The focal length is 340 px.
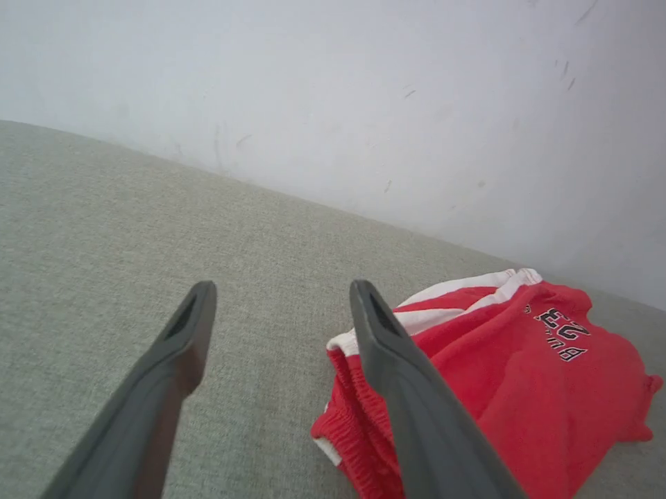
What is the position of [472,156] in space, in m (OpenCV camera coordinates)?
(0.193, -0.129, 0.502)

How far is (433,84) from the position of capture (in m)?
0.450

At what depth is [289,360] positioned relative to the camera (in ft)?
0.675

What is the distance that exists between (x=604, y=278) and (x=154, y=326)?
27.79 inches

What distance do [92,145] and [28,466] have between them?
32.8 cm

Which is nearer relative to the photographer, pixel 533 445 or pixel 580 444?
pixel 533 445

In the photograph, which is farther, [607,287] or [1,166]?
[607,287]

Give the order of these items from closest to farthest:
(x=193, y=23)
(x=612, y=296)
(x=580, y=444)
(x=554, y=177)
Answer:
(x=580, y=444) < (x=193, y=23) < (x=612, y=296) < (x=554, y=177)

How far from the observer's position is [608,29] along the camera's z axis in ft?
1.346

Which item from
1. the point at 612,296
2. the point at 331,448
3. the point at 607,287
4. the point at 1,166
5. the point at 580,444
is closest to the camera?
the point at 331,448

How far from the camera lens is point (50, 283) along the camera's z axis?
7.64 inches

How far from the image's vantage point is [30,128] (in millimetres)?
338

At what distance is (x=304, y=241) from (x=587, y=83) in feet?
1.347

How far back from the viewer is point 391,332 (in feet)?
0.285

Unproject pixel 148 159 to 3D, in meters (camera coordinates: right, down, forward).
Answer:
(-0.201, -0.099, 0.356)

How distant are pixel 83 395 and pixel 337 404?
12.9cm

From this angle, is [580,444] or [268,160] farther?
[268,160]

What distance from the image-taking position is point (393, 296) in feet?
0.961

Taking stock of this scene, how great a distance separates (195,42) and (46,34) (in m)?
0.209

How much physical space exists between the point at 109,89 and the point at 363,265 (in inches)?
17.44

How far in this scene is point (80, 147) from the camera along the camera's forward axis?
335mm

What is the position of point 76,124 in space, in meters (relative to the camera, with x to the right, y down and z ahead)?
(-0.392, -0.194, 0.485)

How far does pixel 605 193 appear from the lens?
0.525 m
